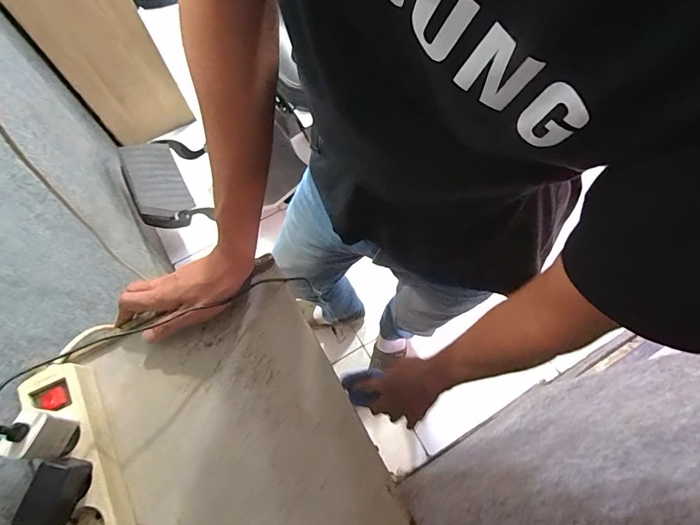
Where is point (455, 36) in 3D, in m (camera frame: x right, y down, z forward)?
(0.055, -0.117, 0.211)

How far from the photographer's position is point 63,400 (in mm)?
431

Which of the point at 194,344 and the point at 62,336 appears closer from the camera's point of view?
the point at 194,344

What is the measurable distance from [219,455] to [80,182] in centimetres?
84.8

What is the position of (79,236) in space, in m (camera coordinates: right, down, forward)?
(-0.522, -0.051, 0.836)

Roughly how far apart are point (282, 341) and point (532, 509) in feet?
1.132

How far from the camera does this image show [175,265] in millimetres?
1502

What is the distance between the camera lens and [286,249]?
81.4 centimetres

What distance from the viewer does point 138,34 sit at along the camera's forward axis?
1363mm

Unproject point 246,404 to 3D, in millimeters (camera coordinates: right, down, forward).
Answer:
(-112, 155, 460)

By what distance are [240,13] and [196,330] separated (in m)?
0.331

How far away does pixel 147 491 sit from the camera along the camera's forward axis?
429mm

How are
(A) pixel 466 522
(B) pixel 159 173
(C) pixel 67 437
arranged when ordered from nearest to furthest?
1. (C) pixel 67 437
2. (A) pixel 466 522
3. (B) pixel 159 173

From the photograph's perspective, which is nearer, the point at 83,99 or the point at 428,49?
the point at 428,49

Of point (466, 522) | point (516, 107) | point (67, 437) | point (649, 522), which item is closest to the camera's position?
point (516, 107)

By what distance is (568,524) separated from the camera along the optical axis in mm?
380

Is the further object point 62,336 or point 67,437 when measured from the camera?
point 62,336

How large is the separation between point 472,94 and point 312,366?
341mm

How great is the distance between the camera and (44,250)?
682 mm

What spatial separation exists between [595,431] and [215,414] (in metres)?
0.524

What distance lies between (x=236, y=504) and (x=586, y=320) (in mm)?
377

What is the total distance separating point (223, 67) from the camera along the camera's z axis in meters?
0.398

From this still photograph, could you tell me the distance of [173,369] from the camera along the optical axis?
47.5 centimetres
